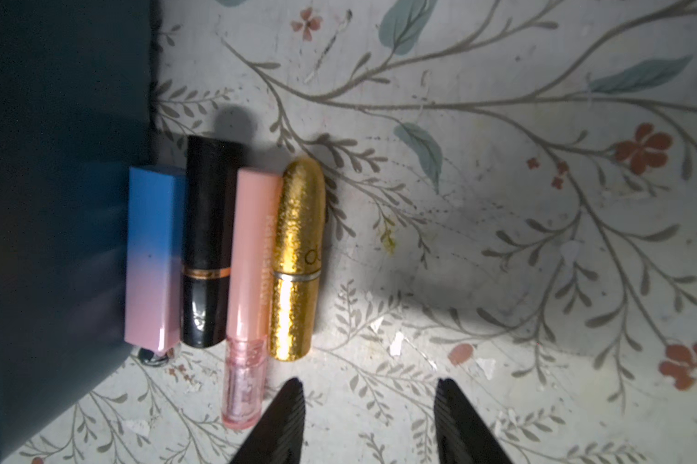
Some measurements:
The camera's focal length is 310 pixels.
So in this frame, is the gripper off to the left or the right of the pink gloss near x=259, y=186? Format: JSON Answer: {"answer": "right"}
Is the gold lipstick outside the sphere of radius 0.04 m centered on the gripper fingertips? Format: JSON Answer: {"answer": true}
